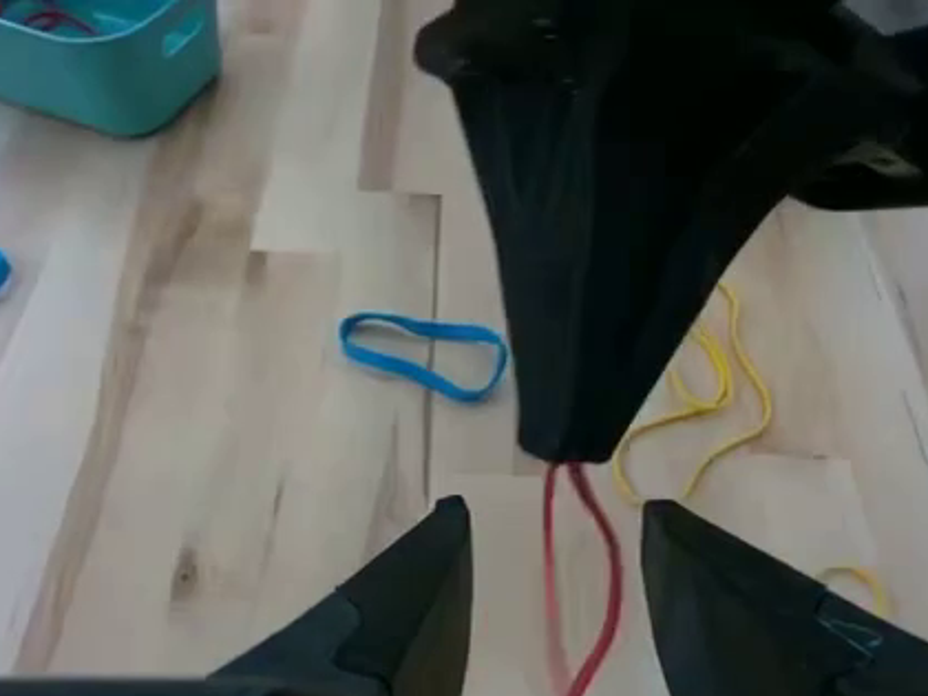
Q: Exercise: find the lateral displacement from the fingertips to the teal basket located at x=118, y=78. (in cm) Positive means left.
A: 18.5
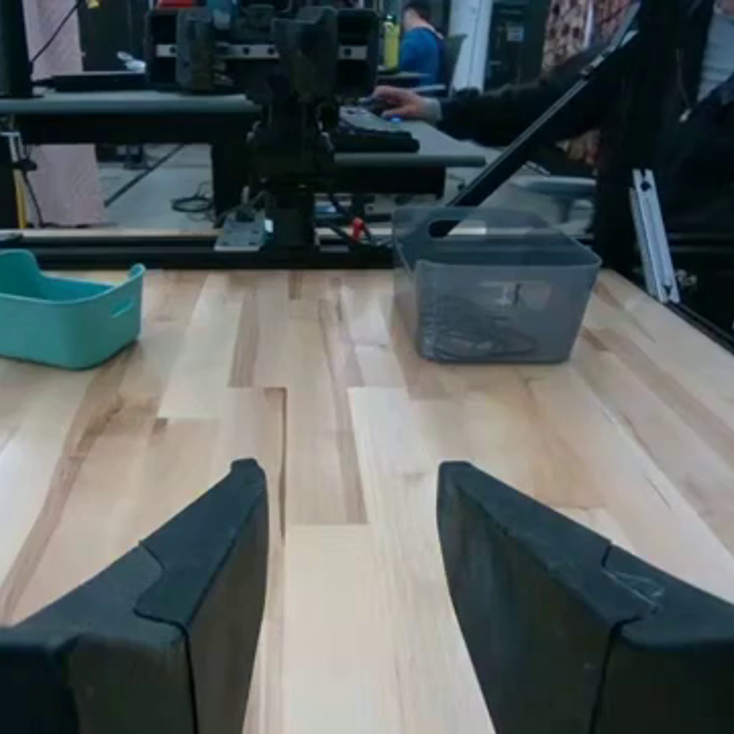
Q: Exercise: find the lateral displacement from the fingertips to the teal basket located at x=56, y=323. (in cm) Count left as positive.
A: 18.6
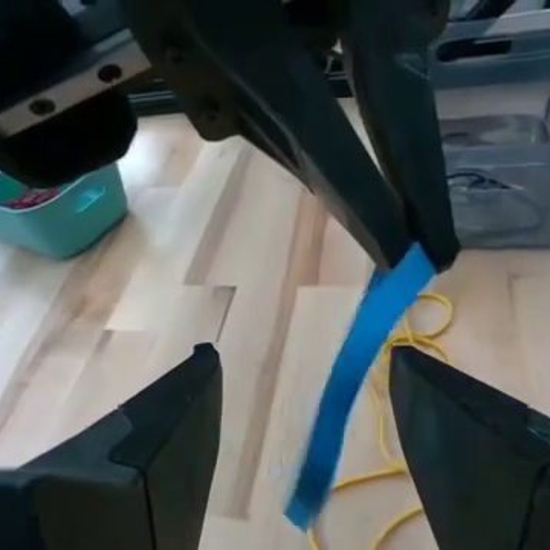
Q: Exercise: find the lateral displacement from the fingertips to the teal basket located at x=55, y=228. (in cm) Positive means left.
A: 17.2
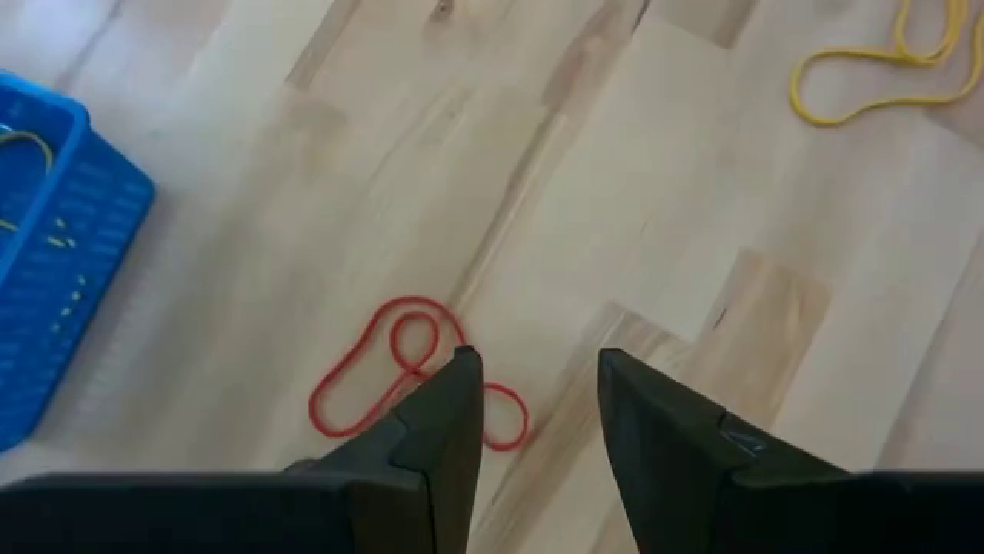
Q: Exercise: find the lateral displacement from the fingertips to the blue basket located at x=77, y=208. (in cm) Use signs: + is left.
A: 16.7
